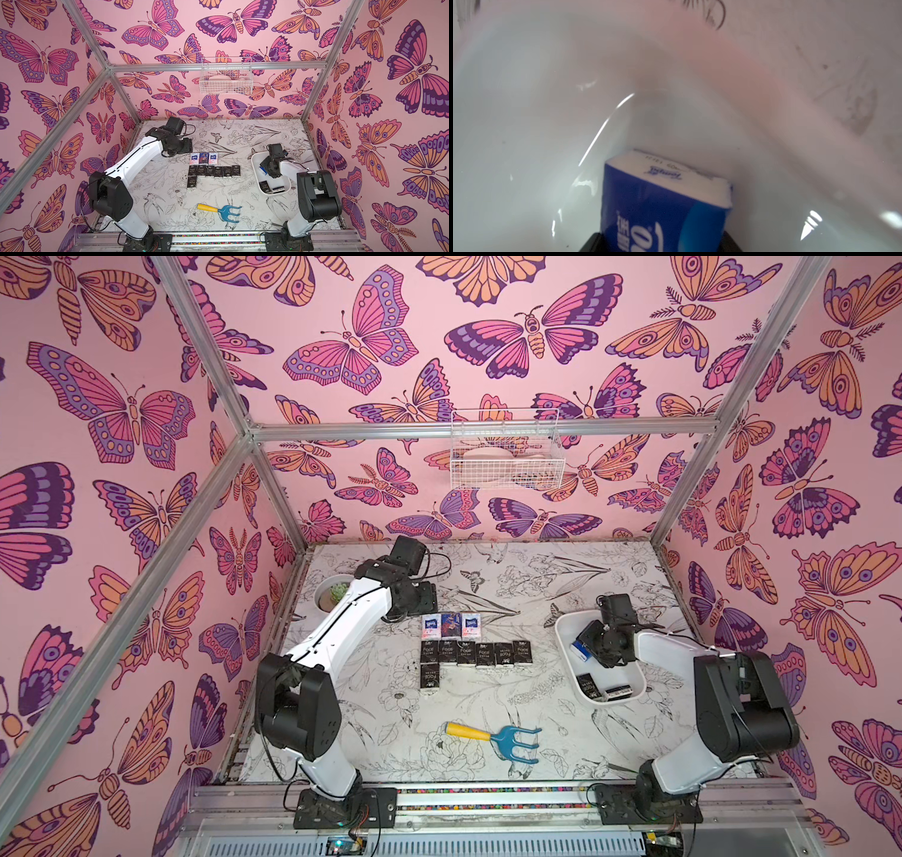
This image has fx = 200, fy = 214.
Horizontal and vertical move so the jaws point at the blue pack seen at <656, 202>?
A) left 1 millimetre, then up 32 millimetres
B) left 1 millimetre, then down 32 millimetres
A
